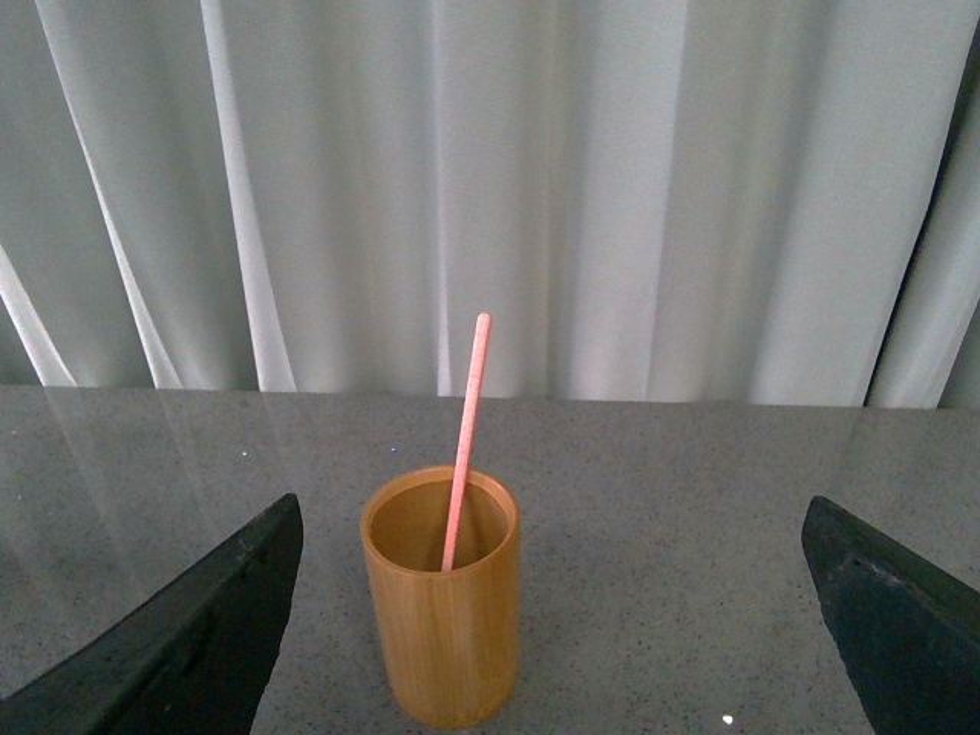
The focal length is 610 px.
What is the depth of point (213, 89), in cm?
53.8
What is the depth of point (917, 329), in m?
0.586
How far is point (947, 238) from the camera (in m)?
0.536
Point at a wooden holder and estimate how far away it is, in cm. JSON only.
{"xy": [441, 645], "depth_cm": 30.6}
